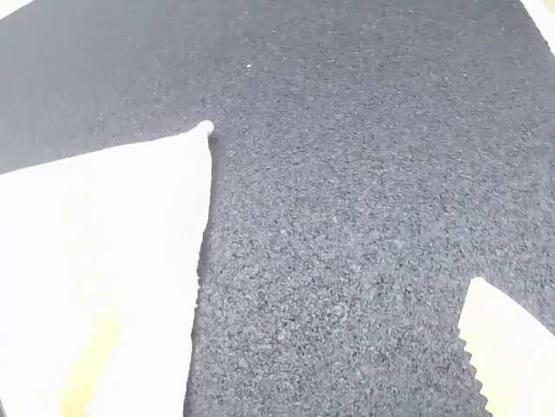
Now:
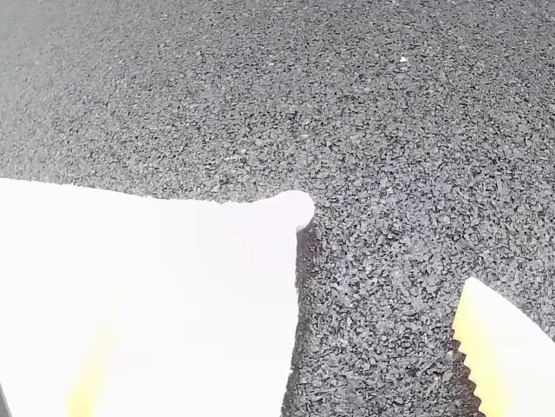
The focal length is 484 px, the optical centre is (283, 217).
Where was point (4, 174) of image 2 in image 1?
[62, 158]
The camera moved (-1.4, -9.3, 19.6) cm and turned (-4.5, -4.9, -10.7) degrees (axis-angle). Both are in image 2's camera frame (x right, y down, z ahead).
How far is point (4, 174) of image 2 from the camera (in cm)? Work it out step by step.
In image 1: (62, 158)
Lens distortion: too large to triangulate
Depth by eye: about 18.7 cm
